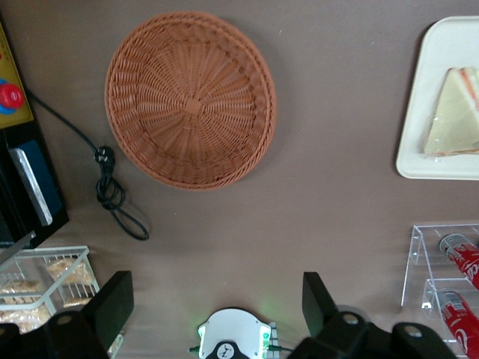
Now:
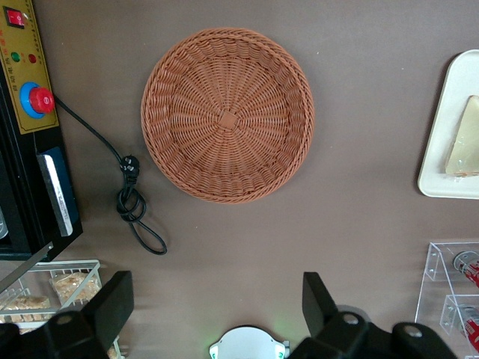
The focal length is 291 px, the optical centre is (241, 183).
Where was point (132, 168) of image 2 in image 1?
[105, 158]
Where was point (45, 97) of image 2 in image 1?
[12, 93]
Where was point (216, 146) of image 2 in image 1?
[185, 134]
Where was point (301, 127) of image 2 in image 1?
[264, 111]
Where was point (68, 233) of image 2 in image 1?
[48, 223]
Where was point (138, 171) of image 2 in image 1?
[114, 161]
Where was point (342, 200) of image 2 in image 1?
[317, 183]
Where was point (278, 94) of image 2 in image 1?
[242, 78]
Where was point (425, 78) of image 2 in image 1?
[398, 52]
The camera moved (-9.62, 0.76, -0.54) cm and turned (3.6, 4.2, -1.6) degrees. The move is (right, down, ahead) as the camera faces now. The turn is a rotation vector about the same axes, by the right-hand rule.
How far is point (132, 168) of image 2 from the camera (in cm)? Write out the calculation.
Same point in image 1: (105, 158)
Lens distortion: small
With the camera's turn undone = (105, 158) rotated by (-3.6, -4.2, 1.6) degrees = (79, 172)
Parallax in x = 79 - 132 = -53 px
Pixels from centre = 79 - 241 = -162 px
Depth = (focal length × move right - pixels from centre × move ahead) / parallax = (291 × (-9.62) - (-162) × (-0.54)) / (-53) = (-2799.42 - 87.48) / (-53) = -2886.9 / (-53) = 54.5 cm
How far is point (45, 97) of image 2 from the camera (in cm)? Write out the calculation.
Same point in image 1: (12, 93)
Lens distortion: small
With the camera's turn undone = (12, 93) rotated by (-3.6, -4.2, 1.6) degrees = (-17, 101)
Parallax in x = -17 - 45 = -62 px
Pixels from centre = -17 - 241 = -258 px
Depth = (focal length × move right - pixels from centre × move ahead) / parallax = (291 × (-9.62) - (-258) × (-0.54)) / (-62) = (-2799.42 - 139.32) / (-62) = -2938.74 / (-62) = 47.4 cm
